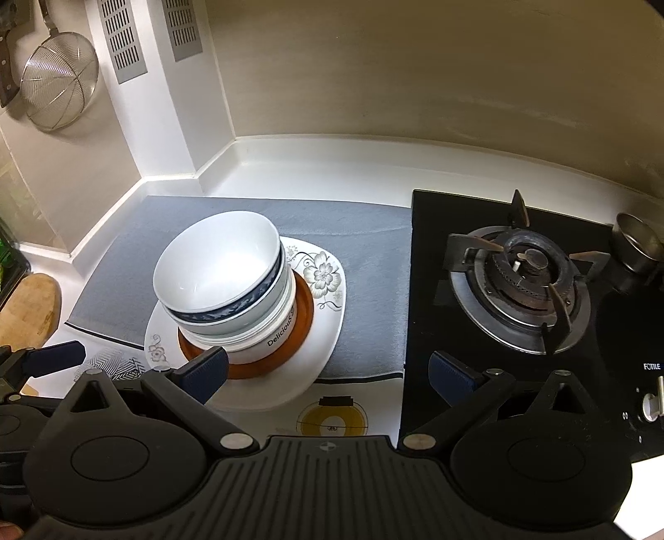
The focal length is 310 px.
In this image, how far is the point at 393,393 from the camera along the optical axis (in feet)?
0.87

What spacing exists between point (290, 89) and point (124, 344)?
0.50m

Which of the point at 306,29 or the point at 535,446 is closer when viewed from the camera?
the point at 535,446

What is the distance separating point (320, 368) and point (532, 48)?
22.19 inches

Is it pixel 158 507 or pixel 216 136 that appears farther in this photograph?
pixel 216 136

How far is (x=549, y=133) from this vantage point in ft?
1.34

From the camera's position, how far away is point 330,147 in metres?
0.55

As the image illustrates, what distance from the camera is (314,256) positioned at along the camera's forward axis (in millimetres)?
353

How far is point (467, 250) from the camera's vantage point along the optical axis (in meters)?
0.34

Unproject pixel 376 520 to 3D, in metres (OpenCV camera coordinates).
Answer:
(0.008, 0.038, 0.037)

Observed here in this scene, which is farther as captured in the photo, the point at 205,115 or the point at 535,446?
the point at 205,115

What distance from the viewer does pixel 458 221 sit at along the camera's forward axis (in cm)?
42.6

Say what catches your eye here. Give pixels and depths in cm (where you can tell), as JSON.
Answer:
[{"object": "lowest bowl", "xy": [274, 337], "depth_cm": 27.6}, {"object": "hob", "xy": [652, 366]}]

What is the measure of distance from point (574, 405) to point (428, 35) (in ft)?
1.71

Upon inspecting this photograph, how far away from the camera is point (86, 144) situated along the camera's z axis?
1.242 feet

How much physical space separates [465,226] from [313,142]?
1.053ft

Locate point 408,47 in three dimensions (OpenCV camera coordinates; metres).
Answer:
(0.130, -0.369, 0.386)

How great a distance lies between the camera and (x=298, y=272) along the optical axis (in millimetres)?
350
